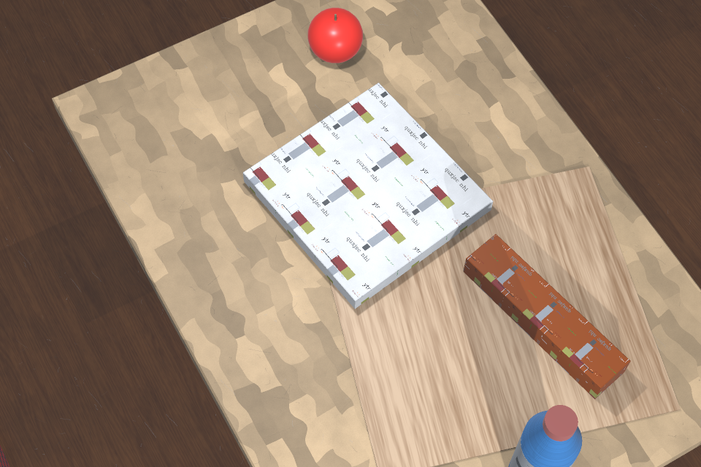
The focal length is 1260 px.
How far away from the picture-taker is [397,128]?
1439 millimetres

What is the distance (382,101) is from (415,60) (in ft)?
0.29

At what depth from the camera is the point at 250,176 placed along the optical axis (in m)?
1.41

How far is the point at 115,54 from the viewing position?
2.33 meters

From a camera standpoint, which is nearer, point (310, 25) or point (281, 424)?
point (281, 424)

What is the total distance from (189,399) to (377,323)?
29.53 inches

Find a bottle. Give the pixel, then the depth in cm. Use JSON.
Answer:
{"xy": [549, 440], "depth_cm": 114.4}

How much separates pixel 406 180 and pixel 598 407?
1.064 ft

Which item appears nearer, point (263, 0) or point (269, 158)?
point (269, 158)

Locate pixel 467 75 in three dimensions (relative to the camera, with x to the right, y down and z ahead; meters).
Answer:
(0.140, -0.189, 1.503)

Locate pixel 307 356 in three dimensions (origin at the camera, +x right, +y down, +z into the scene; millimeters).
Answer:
(-45, 130, 1335)

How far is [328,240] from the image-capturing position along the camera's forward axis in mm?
1371

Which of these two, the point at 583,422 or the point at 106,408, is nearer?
the point at 583,422

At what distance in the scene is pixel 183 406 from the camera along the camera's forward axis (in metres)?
2.02

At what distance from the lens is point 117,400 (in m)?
2.02

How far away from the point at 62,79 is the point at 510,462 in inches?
52.88

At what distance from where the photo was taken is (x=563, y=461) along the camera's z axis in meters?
1.16

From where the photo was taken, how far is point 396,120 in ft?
4.74
